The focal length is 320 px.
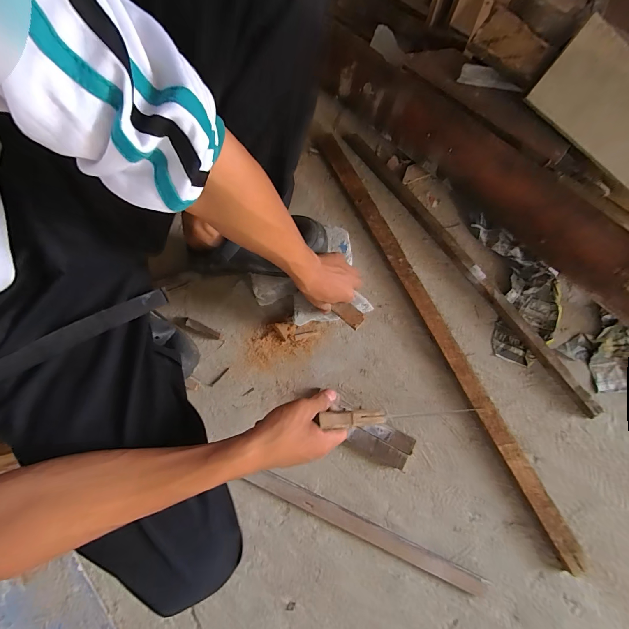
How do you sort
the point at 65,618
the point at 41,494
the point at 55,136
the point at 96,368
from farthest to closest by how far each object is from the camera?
the point at 65,618 → the point at 96,368 → the point at 41,494 → the point at 55,136

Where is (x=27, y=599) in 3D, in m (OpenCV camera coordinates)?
(-0.507, 0.503, 0.562)

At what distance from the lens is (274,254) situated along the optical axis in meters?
0.363

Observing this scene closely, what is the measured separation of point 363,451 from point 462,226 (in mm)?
531

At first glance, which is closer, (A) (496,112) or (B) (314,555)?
(B) (314,555)

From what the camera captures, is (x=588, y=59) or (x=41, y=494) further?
(x=588, y=59)

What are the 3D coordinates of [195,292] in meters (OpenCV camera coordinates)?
(-0.257, -0.047, 0.688)

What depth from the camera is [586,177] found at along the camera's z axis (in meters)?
0.639

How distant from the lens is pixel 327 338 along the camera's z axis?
2.180 ft

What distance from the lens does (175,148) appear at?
0.635ft

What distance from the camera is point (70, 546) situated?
0.264 meters

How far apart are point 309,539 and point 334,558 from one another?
0.052m

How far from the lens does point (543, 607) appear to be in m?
0.553

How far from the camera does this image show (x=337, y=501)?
596 millimetres

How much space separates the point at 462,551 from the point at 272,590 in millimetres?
348

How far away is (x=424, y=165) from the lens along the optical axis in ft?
2.370

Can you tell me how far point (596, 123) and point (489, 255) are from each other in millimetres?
292

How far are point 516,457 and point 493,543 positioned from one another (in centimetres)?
16.0

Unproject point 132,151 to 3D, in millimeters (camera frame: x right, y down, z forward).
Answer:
(-104, -93, 181)

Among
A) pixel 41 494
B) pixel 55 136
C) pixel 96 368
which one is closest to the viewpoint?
pixel 55 136

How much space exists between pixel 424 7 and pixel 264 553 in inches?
48.29

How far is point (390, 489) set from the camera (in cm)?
60.3

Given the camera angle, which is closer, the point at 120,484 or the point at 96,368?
the point at 120,484
